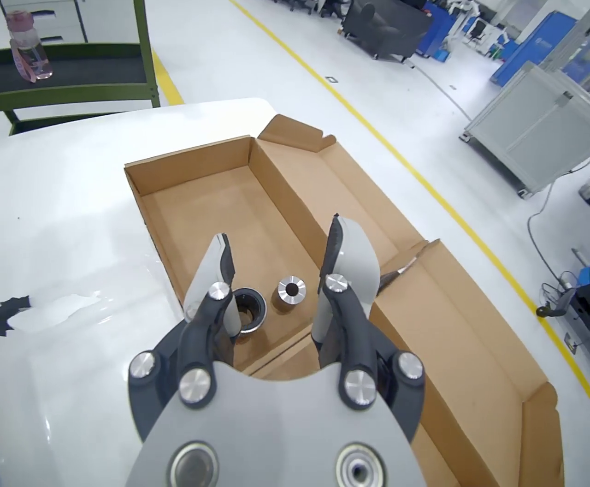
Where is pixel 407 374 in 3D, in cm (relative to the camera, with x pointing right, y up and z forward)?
(3.8, -4.3, 6.5)

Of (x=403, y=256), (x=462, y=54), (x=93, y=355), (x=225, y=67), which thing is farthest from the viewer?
(x=462, y=54)

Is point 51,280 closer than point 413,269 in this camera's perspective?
Yes

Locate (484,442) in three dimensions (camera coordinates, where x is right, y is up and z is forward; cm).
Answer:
(25.1, -25.8, 23.8)

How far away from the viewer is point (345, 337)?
0.071m

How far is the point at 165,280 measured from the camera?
31.0cm

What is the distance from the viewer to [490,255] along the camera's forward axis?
4.570 ft

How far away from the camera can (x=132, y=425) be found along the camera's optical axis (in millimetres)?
229

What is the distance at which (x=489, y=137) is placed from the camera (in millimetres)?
1843

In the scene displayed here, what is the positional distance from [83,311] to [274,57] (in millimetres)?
2562

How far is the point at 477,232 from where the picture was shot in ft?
4.851

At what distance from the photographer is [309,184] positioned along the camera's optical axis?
39.4 cm

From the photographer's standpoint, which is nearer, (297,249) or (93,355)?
(93,355)

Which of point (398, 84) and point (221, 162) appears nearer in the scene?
point (221, 162)

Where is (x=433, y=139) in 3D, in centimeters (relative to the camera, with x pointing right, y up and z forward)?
(140.0, 90.5, 198.6)

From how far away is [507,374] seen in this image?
1.149 ft

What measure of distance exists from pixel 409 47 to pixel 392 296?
3.799 m

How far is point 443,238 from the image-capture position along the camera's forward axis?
1382 mm

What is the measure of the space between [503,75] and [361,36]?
2.933m

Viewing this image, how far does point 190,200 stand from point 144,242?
0.097 meters

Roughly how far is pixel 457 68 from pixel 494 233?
3670mm

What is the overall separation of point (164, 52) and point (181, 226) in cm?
217.2

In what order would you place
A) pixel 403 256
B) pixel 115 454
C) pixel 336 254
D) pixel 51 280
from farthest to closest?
pixel 403 256 > pixel 51 280 > pixel 115 454 > pixel 336 254
